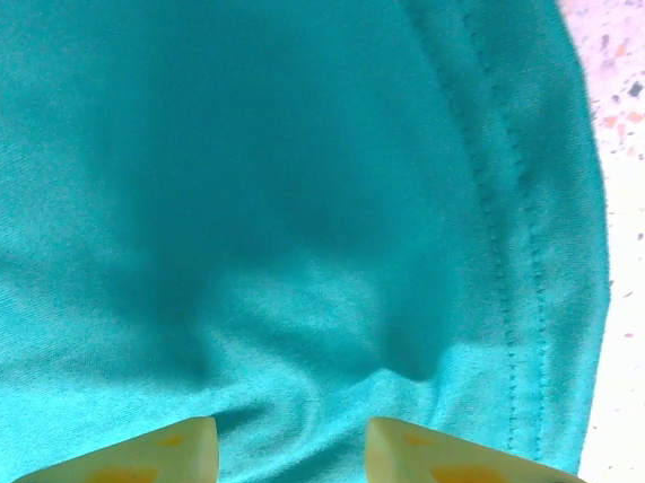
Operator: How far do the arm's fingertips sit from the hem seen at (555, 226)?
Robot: The hem seen at (555, 226) lies roughly 73mm from the fingertips.
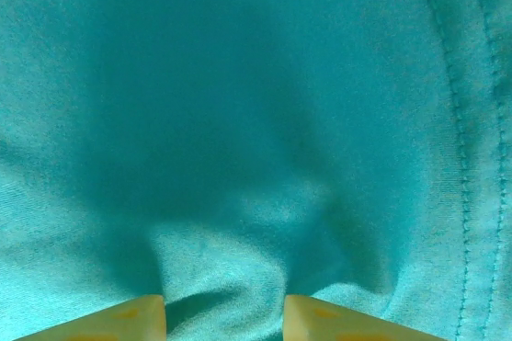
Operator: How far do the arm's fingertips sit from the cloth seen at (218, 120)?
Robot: The cloth seen at (218, 120) lies roughly 49mm from the fingertips.
